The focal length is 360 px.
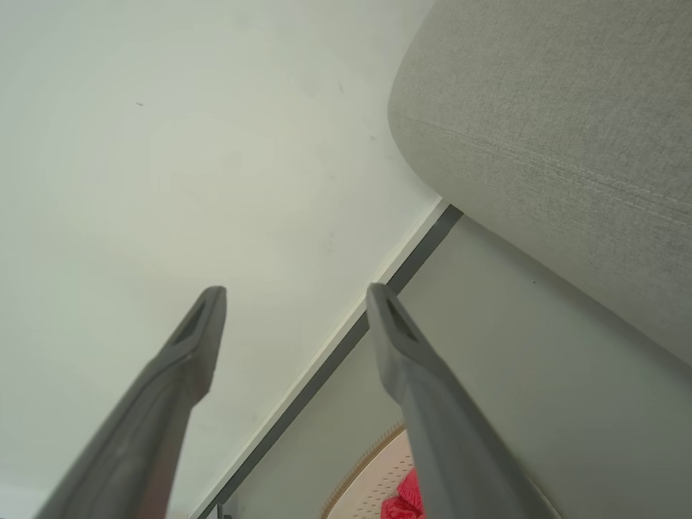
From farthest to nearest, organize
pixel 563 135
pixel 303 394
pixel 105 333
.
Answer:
pixel 303 394, pixel 105 333, pixel 563 135

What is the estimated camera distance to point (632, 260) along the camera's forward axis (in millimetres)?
204

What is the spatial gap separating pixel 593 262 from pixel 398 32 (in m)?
0.451

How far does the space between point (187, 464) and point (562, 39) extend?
3.343ft

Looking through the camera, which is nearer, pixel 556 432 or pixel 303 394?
pixel 556 432

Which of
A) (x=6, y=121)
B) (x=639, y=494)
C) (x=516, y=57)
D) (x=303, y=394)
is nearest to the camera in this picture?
(x=516, y=57)

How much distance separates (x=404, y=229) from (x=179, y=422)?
0.645m

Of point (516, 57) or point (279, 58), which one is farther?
point (279, 58)

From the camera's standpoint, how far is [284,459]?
83.7 cm

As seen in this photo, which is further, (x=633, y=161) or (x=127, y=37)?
(x=127, y=37)

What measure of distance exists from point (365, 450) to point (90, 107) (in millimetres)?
715

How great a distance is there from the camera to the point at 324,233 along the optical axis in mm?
650

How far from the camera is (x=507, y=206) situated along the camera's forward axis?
0.297m

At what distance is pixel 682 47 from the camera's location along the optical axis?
16.9 centimetres

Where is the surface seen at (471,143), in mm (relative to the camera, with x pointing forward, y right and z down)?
(306, 104, -96)

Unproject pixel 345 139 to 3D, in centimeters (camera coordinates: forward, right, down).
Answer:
(57.9, -0.1, -19.5)

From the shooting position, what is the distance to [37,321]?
57.1 cm

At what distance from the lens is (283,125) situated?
542 millimetres

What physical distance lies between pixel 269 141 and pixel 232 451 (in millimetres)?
756

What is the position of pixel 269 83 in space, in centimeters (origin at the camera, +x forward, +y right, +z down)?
(50.9, -11.1, -25.7)

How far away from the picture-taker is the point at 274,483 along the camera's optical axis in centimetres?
83.3

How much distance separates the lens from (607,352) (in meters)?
0.434

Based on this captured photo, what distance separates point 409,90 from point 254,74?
0.781ft
